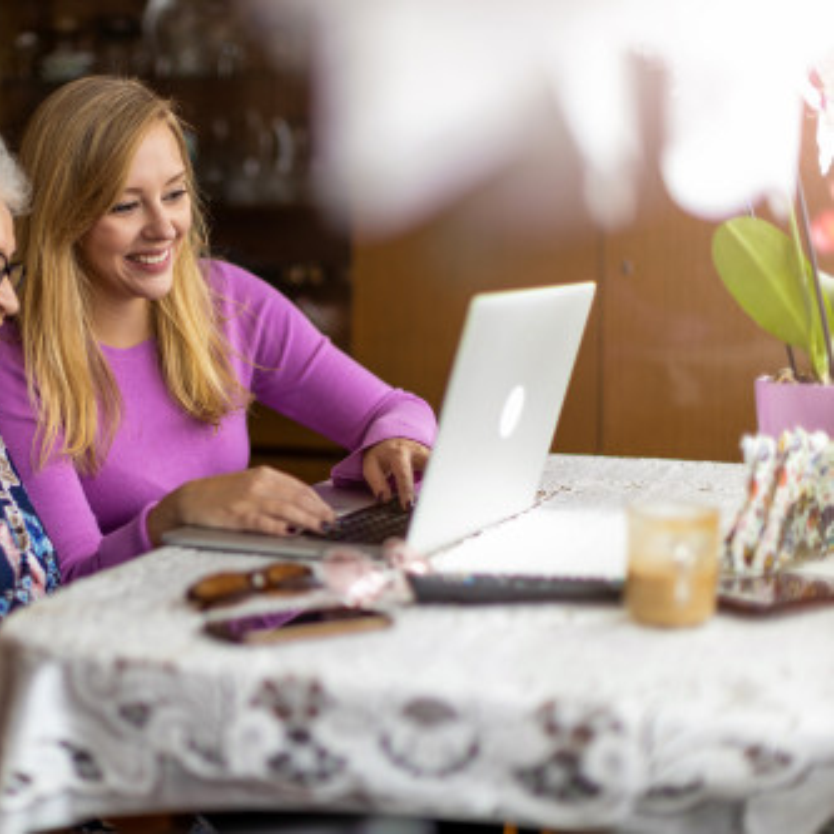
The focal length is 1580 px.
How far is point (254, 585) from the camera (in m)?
1.421
